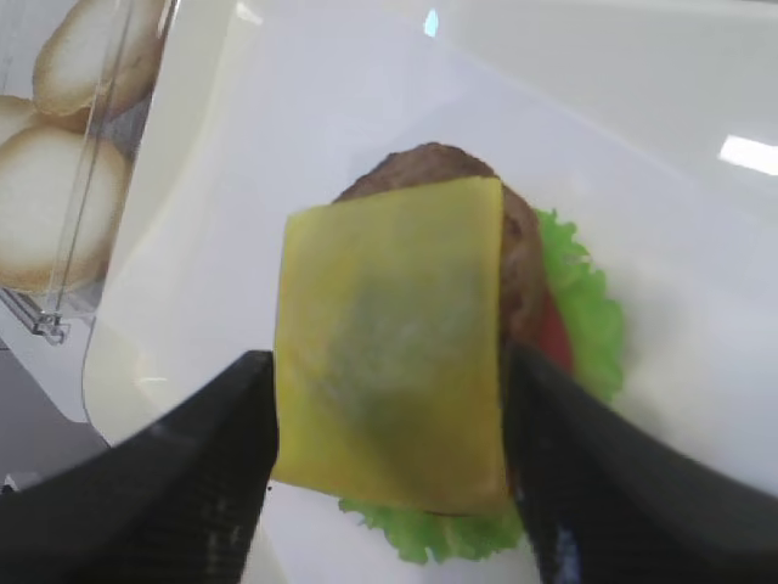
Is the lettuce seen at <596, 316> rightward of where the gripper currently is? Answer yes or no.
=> Yes
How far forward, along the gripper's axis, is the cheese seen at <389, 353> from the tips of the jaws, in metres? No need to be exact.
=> 0.04 m
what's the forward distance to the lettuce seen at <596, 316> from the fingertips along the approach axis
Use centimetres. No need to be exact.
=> 3 cm
